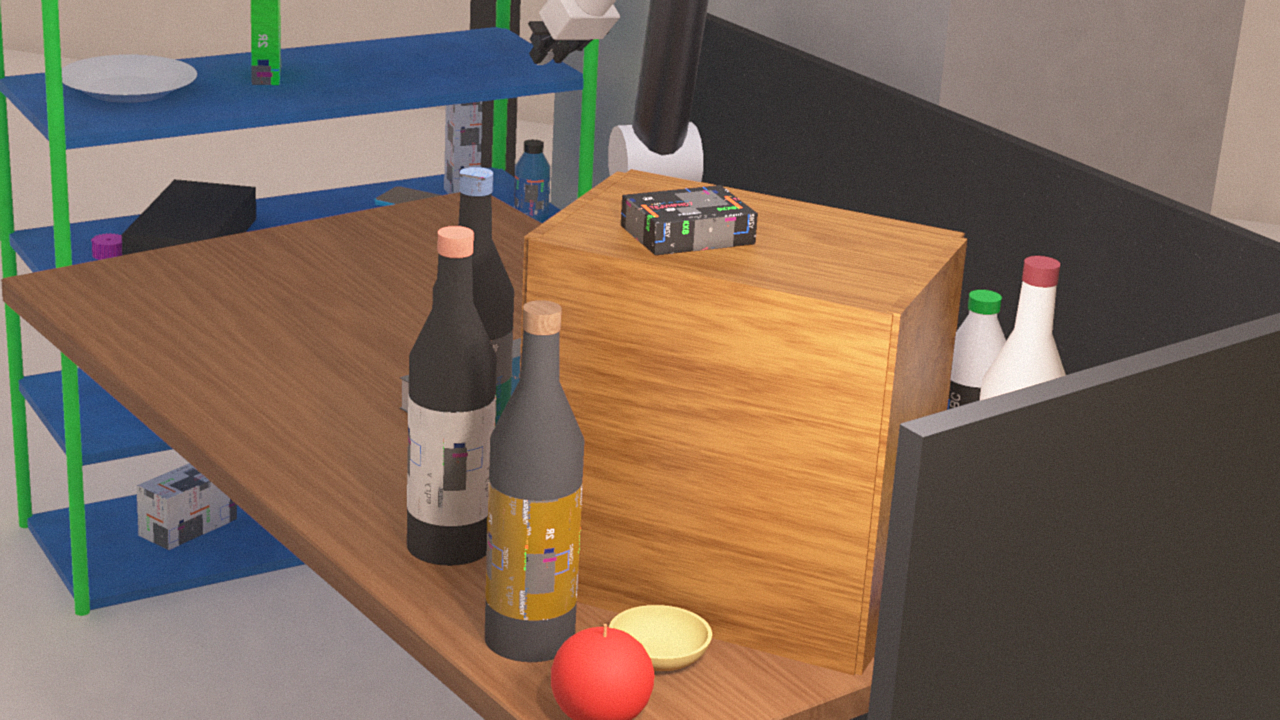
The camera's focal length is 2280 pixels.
what depth is the bottle at 534,504 at
Report lengths in m.
1.82 m
what depth is the surface at 494,581 at
Report lengths in m.
1.86 m
what depth is the bowl at 666,634 at
Report lengths in m.
1.92 m
what depth is the box at 688,220 at
Report lengths in m.
1.84 m
